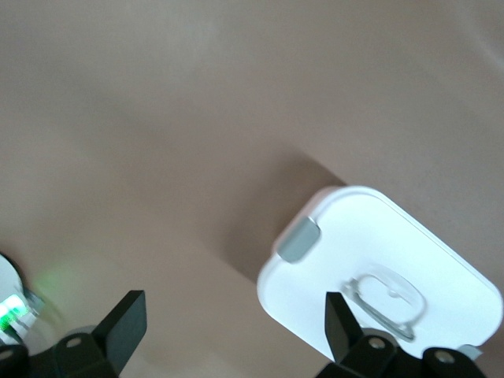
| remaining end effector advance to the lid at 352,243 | 9.9in |
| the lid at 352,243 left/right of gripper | Right |
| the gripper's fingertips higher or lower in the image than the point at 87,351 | Higher |
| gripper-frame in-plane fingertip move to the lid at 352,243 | Right: 5.7in / down: 1.2in |
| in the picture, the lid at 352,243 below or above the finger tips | Above |
